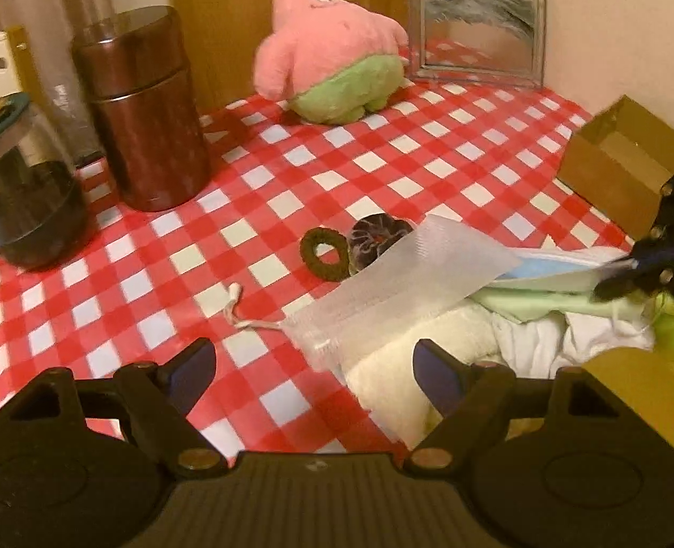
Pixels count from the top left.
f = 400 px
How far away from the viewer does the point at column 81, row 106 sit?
roughly 99.8 cm
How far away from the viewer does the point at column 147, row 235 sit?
roughly 35.9 cm
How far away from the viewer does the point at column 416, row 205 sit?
roughly 37.5 cm
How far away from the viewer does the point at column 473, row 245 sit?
roughly 26.4 cm
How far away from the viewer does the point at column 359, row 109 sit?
roughly 44.9 cm
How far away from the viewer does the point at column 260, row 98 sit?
roughly 49.6 cm
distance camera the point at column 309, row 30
roughly 37.1 cm
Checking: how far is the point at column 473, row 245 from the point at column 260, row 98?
roughly 37.5 cm
